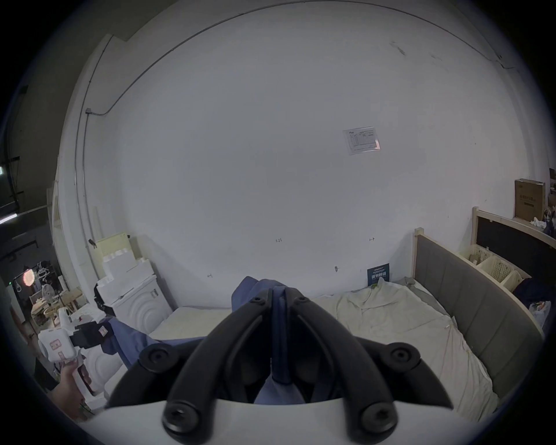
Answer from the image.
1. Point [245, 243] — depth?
Point [245, 243] sits about 1.12 m away.
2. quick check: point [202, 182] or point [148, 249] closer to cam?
That would be point [202, 182].
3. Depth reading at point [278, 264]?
Around 1.11 m.
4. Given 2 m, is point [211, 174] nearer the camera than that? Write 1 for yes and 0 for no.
1
